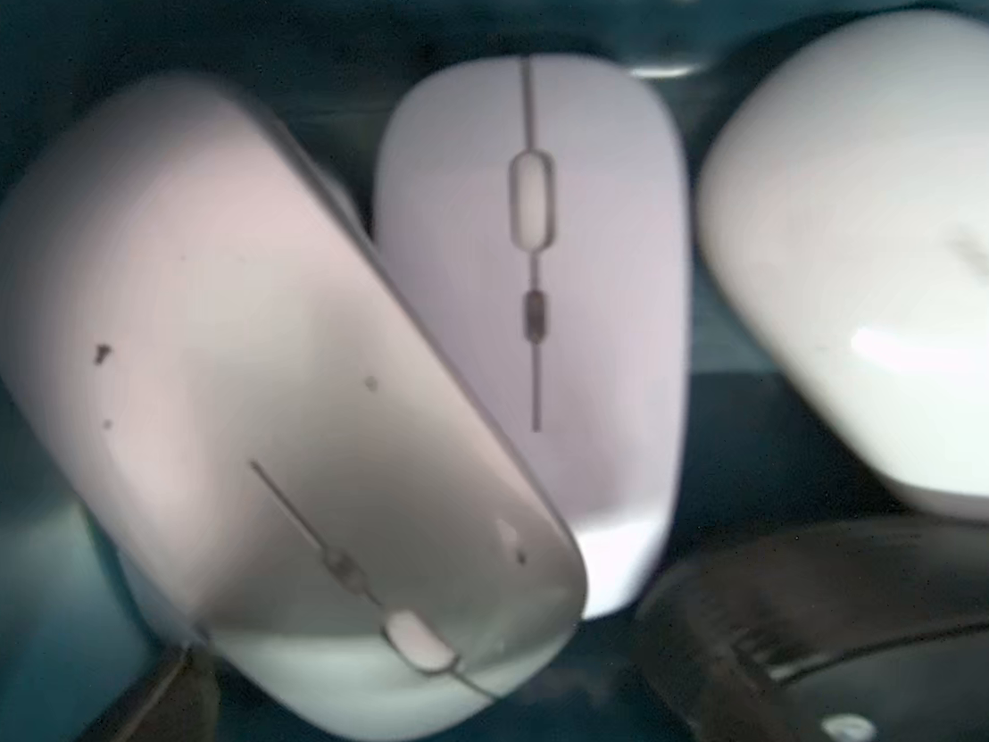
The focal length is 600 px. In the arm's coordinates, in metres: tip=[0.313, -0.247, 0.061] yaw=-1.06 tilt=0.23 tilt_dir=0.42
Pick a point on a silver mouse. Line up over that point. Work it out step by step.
Silver mouse: at (218, 362)
Going straight down, the gripper lands at: (453, 678)
Offset right in the image ≈ -0.032 m
Offset up in the image ≈ 0.049 m
Image right, in the arm's axes = (cos(yaw), sin(yaw)) = (cos(-1.06), sin(-1.06)) = (0.489, -0.872)
Image up, in the arm's axes = (-sin(yaw), cos(yaw)) = (0.872, 0.489)
Move = offset right × image right + offset up × image up = -0.032 × (0.489, -0.872) + 0.049 × (0.872, 0.489) = (0.027, 0.052) m
Target = tip + move = (0.313, -0.247) + (0.027, 0.052) = (0.340, -0.195) m
Length of the move = √(0.027² + 0.052²) = 0.059 m
Lined up to begin with (within 0.02 m)? 0.059 ≥ 0.02, so no
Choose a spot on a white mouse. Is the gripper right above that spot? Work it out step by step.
White mouse: at (940, 286)
Going straight down, the gripper lands at: (453, 678)
Offset right in the image ≈ 0.077 m
Offset up in the image ≈ 0.056 m
Image right, in the arm's axes = (cos(yaw), sin(yaw)) = (cos(-1.06), sin(-1.06)) = (0.489, -0.872)
Image up, in the arm's axes = (-sin(yaw), cos(yaw)) = (0.872, 0.489)
Move = offset right × image right + offset up × image up = 0.077 × (0.489, -0.872) + 0.056 × (0.872, 0.489) = (0.086, -0.040) m
Target = tip + move = (0.313, -0.247) + (0.086, -0.040) = (0.399, -0.287) m
Length of the move = √(0.086² + (-0.040)²) = 0.095 m
Lined up (within 0.02 m)? 0.095 ≥ 0.02, so no
